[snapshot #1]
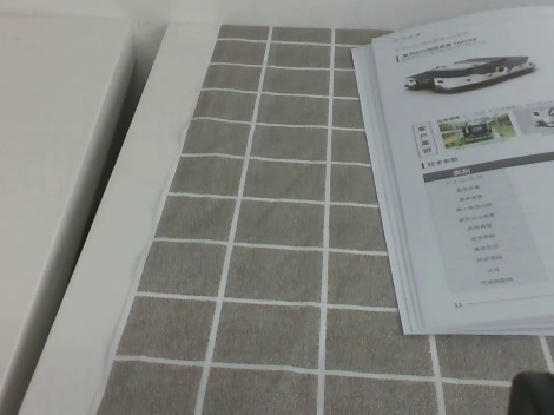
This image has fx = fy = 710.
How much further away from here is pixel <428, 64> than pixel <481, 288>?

roughly 15.8 cm

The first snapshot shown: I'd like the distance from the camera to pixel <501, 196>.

roughly 39.5 cm

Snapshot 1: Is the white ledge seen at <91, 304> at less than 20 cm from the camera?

no

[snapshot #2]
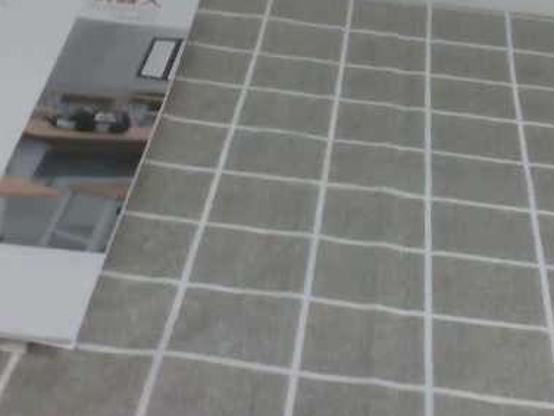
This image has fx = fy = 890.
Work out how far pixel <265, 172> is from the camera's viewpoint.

roughly 42.0 cm

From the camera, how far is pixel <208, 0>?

roughly 54.1 cm

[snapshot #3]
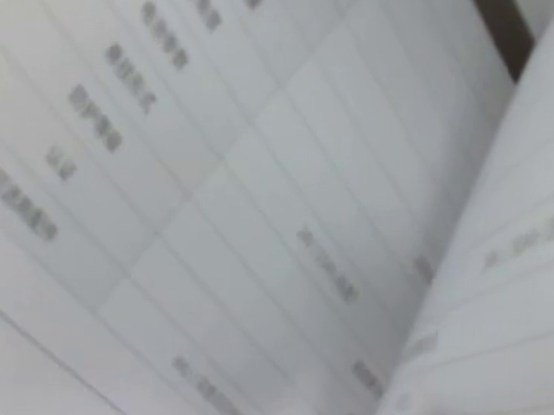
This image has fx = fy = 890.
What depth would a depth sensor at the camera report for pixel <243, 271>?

roughly 14.8 cm

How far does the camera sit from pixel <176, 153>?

roughly 13.6 cm

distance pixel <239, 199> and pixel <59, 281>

roughly 3.4 cm

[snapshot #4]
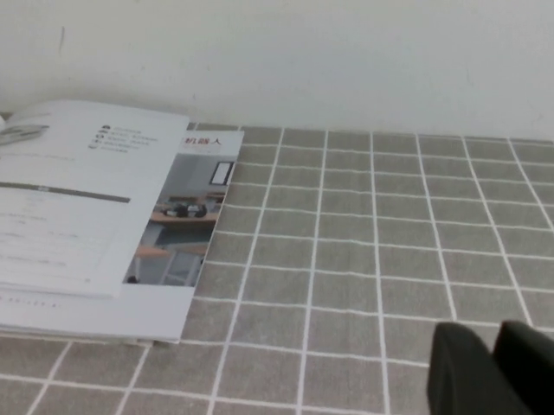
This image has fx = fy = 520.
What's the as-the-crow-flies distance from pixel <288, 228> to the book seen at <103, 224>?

roughly 14.7 cm

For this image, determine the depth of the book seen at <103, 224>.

roughly 41.3 cm

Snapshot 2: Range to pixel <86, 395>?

roughly 31.4 cm

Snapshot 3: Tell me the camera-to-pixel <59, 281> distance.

roughly 12.5 cm

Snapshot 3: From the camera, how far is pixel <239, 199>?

roughly 14.5 cm

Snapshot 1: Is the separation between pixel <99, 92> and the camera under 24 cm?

no

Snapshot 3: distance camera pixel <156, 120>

roughly 13.3 cm

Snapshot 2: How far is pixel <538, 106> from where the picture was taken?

roughly 48.3 cm

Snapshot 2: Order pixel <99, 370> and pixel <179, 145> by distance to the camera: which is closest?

pixel <99, 370>

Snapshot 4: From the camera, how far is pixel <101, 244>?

roughly 39.4 cm

